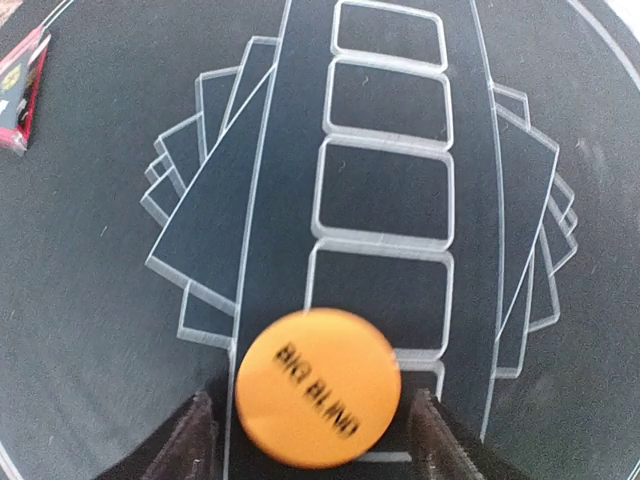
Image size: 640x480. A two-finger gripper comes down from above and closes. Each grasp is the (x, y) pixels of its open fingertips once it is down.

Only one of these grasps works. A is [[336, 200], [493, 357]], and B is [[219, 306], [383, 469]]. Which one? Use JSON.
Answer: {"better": "B", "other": "misses"}

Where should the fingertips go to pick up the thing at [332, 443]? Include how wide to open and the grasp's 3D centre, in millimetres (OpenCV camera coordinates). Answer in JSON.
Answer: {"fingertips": [[204, 400], [422, 363]], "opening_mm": 67, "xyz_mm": [1, 43, 94]}

